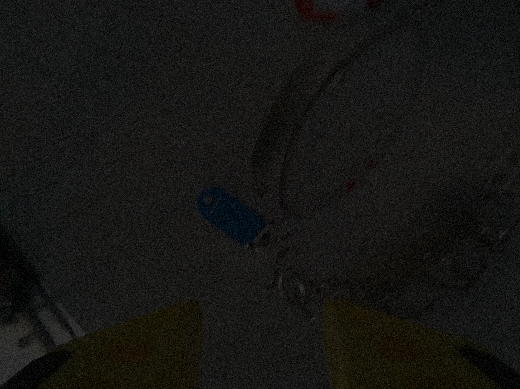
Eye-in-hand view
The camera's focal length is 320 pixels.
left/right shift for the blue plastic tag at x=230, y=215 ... 1.8 centimeters left
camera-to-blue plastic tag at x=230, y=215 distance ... 19.9 centimeters
